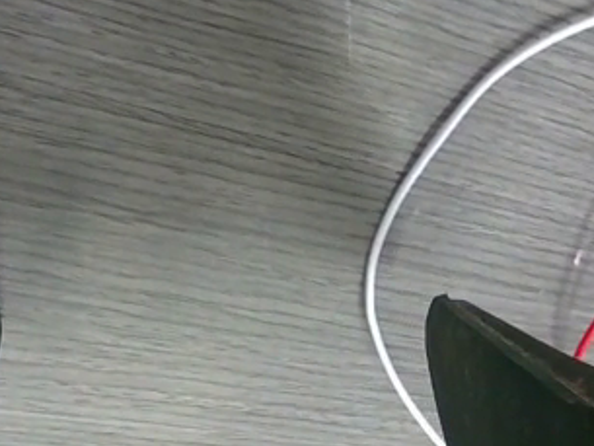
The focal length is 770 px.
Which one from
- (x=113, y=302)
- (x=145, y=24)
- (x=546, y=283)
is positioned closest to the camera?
(x=145, y=24)

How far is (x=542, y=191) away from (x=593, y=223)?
0.68 inches

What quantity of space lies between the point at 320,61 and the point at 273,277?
4.8 cm

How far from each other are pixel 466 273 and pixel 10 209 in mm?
98

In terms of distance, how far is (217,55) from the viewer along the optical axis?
132 mm

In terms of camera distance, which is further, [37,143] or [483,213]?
[483,213]

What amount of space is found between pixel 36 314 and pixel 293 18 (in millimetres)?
77

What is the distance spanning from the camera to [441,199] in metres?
0.161

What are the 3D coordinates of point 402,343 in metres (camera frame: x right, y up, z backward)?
(0.024, -0.028, -0.181)

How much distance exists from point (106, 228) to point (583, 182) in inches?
3.95

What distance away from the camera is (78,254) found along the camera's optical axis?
0.480ft

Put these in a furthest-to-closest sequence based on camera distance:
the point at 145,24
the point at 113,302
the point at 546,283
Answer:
the point at 546,283
the point at 113,302
the point at 145,24

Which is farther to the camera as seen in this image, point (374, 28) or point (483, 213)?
point (483, 213)

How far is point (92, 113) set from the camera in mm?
132

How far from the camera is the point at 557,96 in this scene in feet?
0.506

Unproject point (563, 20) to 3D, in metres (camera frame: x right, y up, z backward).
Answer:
(0.049, 0.037, -0.145)

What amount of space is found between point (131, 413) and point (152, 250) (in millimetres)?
45

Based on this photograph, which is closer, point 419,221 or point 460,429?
point 460,429

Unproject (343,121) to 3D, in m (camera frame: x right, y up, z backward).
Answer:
(0.009, 0.019, -0.145)

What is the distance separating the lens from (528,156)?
0.160m

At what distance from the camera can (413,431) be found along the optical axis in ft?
0.656

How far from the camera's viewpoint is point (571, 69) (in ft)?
0.497

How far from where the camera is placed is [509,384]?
11.1 centimetres
